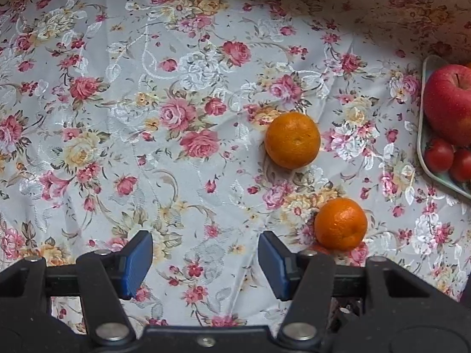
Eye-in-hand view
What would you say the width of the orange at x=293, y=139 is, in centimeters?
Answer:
4.2 cm
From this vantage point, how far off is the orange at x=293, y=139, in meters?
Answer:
0.224 m
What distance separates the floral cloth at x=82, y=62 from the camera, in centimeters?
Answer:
25.5 cm
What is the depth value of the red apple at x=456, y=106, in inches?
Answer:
8.5 in
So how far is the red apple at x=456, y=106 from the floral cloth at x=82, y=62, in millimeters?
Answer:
337 mm
